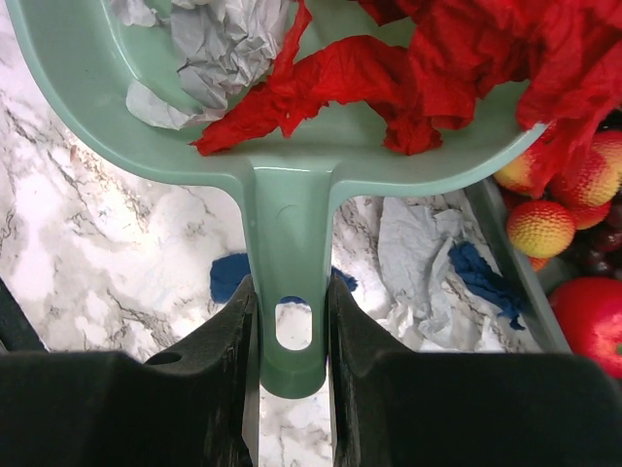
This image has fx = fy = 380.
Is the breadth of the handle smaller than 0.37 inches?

no

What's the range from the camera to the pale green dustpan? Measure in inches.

approximately 4.4 inches

